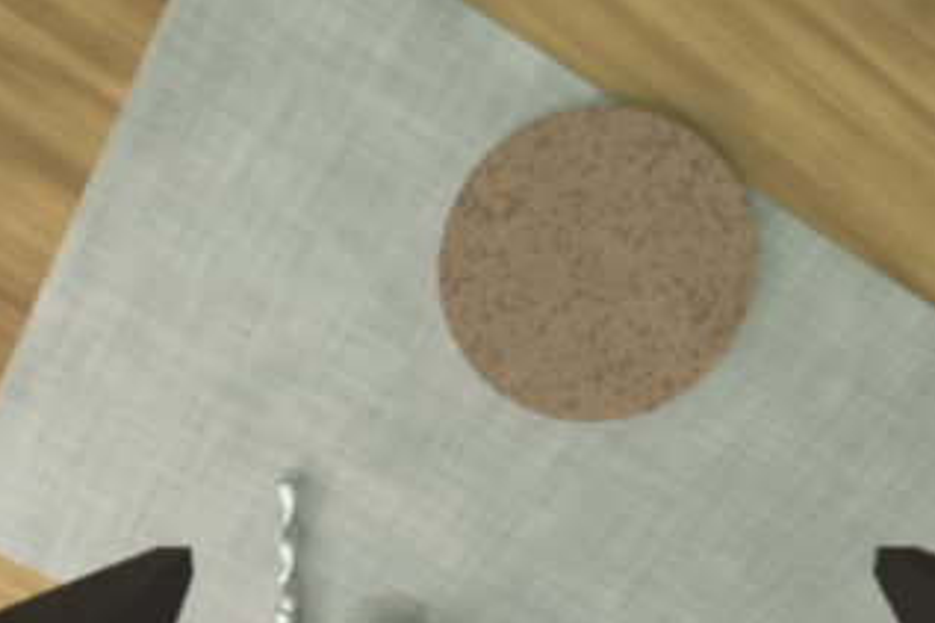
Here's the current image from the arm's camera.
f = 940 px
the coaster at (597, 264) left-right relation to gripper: right
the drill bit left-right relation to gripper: left
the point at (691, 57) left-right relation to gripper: right
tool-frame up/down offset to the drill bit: down 8.5 cm
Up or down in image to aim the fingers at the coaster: up
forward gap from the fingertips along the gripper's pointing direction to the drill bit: 12.5 cm
